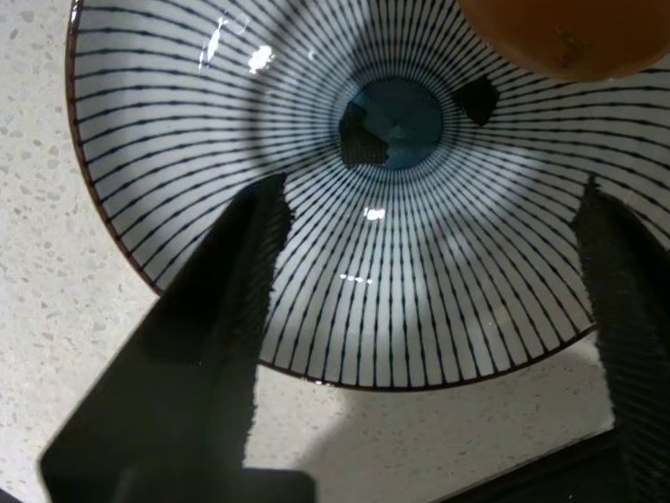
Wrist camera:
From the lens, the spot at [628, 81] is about 0.169 m away.
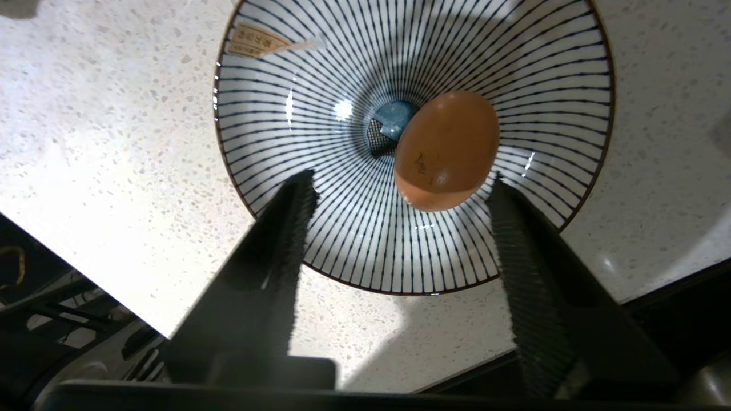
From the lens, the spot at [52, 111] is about 0.220 m away.
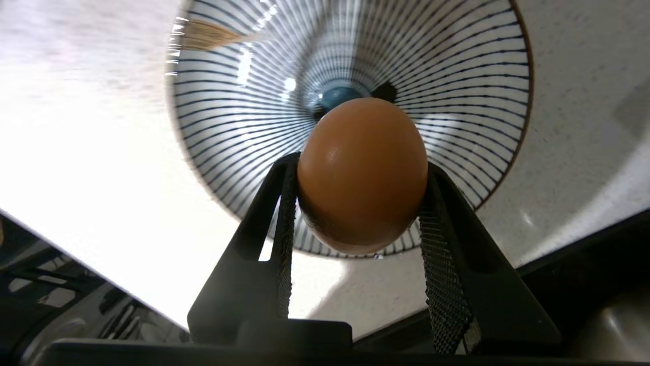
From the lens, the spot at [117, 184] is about 0.243 m away.
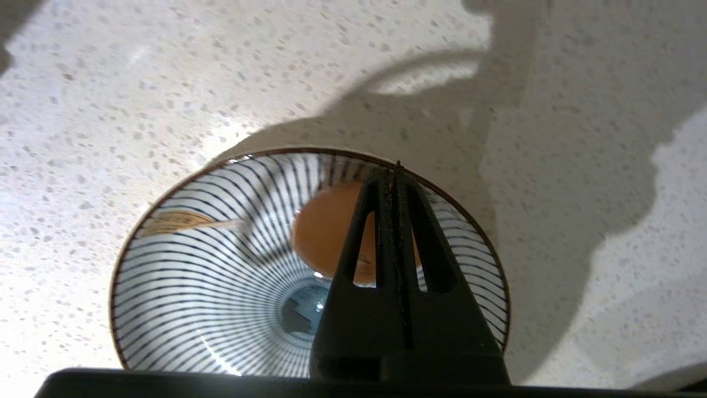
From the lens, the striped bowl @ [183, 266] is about 0.168 m away.
